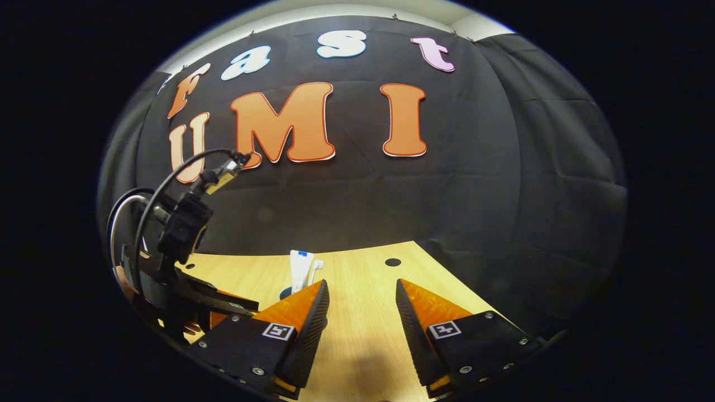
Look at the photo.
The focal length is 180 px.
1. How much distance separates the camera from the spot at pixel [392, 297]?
353 mm
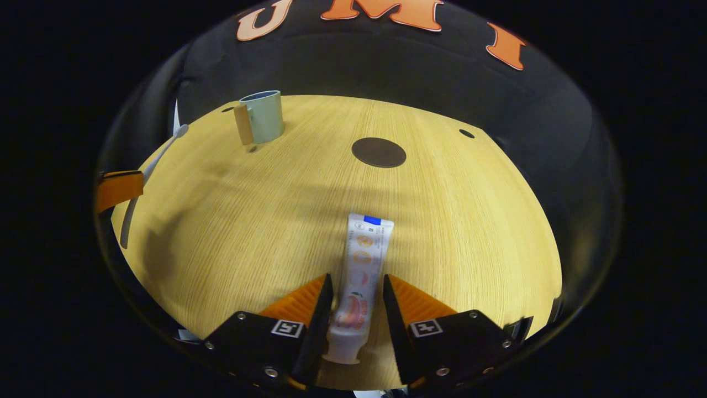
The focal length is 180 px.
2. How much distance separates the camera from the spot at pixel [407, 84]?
411 mm
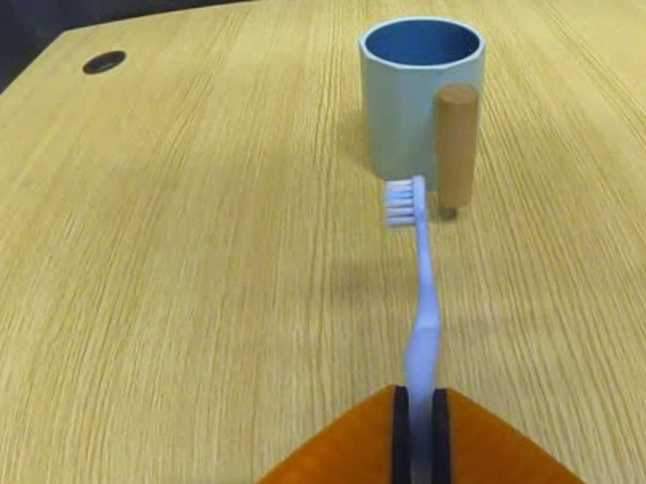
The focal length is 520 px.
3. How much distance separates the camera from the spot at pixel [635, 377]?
231 mm
